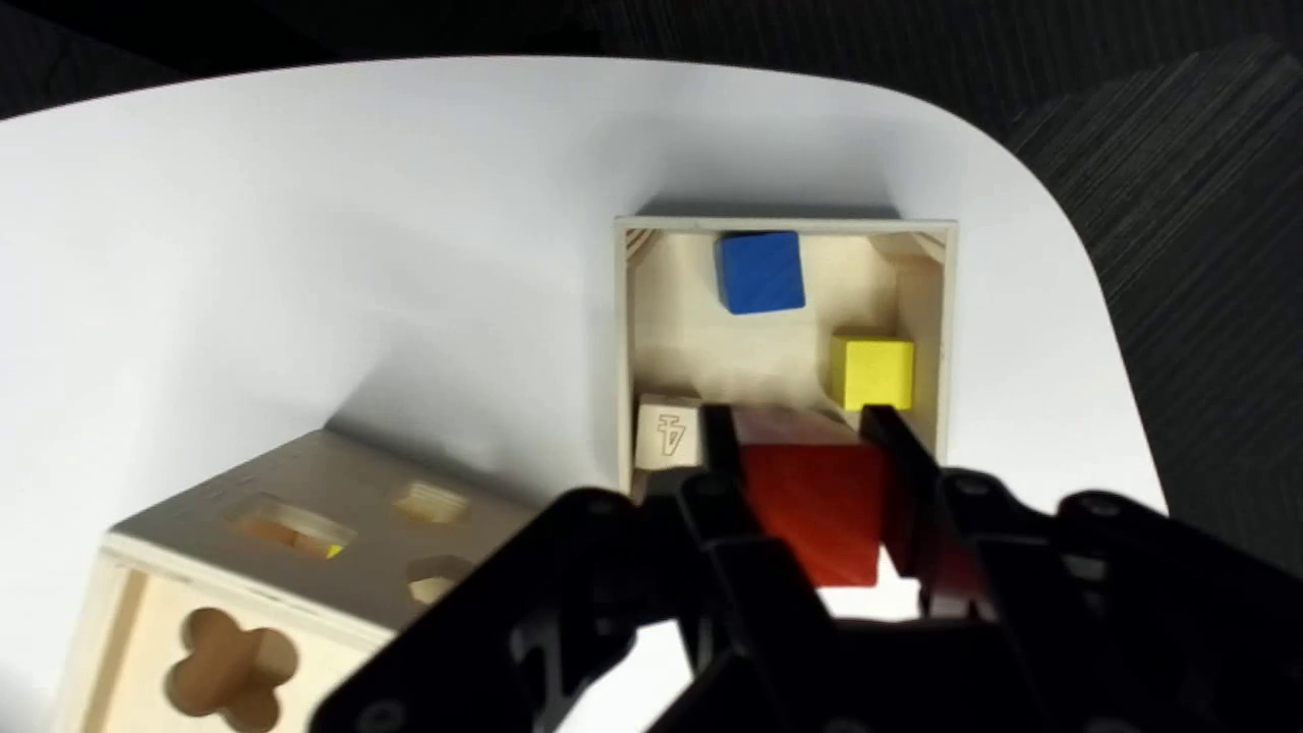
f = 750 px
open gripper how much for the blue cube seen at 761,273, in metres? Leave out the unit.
0.033
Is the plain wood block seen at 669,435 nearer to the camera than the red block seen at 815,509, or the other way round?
red block
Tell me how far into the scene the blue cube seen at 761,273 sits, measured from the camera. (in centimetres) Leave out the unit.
29.5
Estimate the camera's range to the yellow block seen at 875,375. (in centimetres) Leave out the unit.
32.7
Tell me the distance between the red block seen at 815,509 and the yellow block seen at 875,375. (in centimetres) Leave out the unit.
19.4
